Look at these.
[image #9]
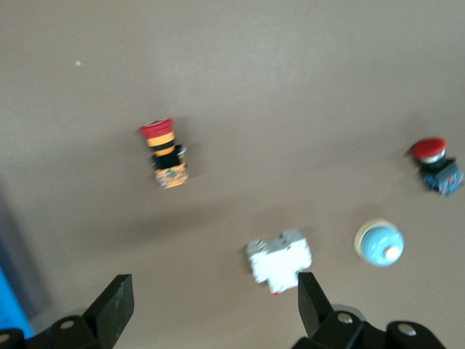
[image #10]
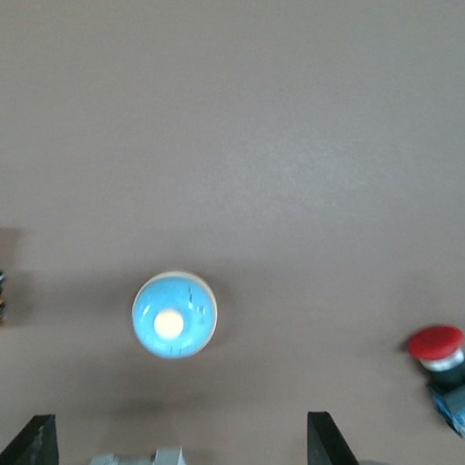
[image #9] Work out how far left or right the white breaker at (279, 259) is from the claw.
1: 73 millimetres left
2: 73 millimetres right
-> 2
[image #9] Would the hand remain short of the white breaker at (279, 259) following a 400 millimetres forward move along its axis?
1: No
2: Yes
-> 1
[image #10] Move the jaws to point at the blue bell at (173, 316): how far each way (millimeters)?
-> 13 millimetres left and 10 millimetres up
